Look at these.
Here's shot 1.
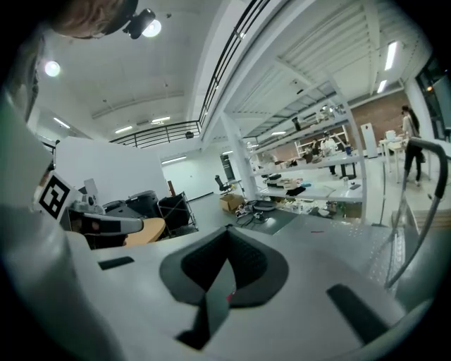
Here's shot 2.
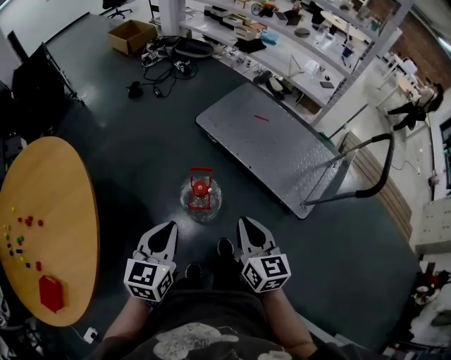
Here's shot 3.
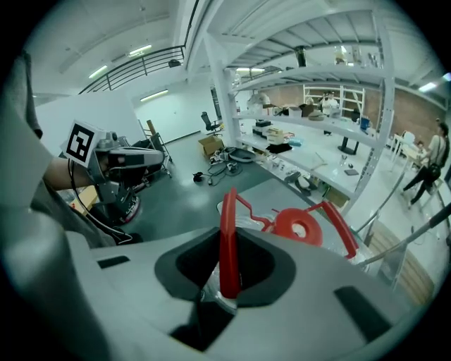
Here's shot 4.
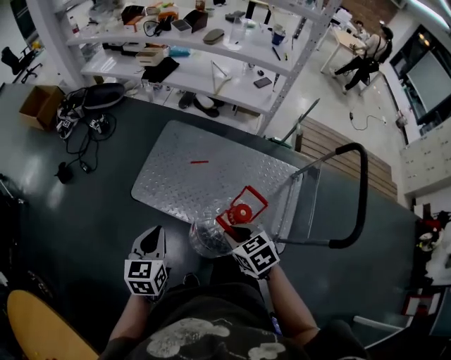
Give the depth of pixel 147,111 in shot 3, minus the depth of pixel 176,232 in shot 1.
1.66 metres
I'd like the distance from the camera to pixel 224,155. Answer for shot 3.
1.78 metres
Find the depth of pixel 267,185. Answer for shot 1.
2.38 metres
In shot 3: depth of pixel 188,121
4.70 metres
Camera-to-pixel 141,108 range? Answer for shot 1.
4.61 metres
